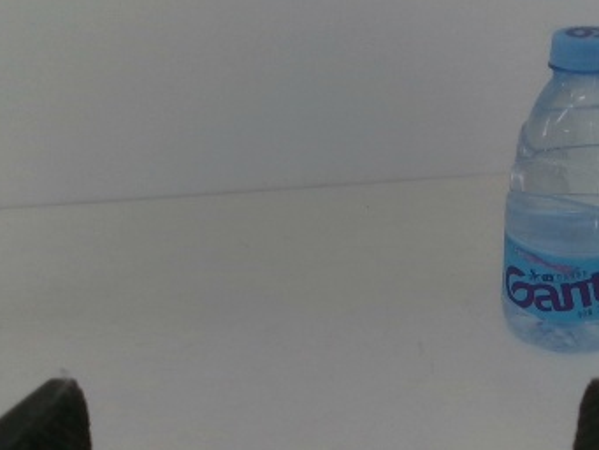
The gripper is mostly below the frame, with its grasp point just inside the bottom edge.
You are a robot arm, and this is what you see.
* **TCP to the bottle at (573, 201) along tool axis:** 26.2 cm
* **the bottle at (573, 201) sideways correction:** right by 12.9 cm
